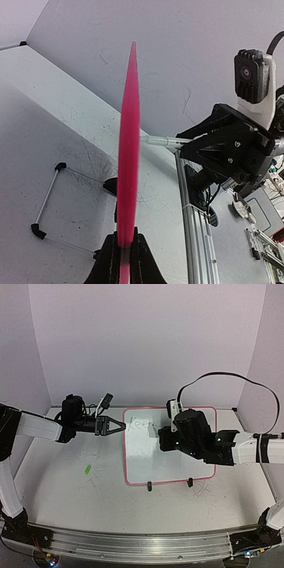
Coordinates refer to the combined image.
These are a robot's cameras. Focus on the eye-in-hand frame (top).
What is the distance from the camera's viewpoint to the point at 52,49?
638mm

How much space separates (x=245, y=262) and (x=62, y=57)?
0.991 meters

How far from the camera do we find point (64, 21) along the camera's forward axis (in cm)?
59.1

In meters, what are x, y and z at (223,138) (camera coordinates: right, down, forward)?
(0.083, -0.003, 0.195)

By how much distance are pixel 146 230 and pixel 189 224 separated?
0.540ft

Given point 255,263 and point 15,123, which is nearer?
point 15,123

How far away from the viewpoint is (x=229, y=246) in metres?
0.568

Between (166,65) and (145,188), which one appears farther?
(166,65)

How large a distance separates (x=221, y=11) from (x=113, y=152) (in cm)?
57.8

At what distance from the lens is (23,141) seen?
323 mm

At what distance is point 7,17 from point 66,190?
20.93 inches

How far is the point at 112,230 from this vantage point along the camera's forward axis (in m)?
0.332

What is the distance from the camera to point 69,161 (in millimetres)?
379

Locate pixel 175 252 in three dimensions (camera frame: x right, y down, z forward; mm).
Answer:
(79, 245, 397)

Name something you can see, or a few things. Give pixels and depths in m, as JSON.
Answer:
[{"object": "pink strip", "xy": [129, 136], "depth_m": 0.062}]

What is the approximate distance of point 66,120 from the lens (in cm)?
45.9

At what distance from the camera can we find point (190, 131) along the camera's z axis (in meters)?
0.206

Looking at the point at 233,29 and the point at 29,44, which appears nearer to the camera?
the point at 233,29
